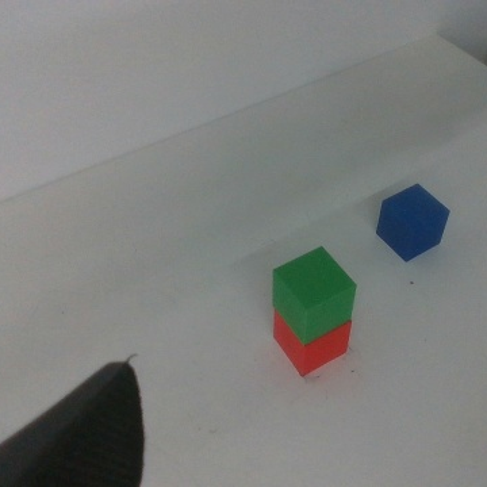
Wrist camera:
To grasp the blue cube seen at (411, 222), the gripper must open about 71 millimeters.
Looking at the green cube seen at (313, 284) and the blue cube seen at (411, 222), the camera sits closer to the green cube.
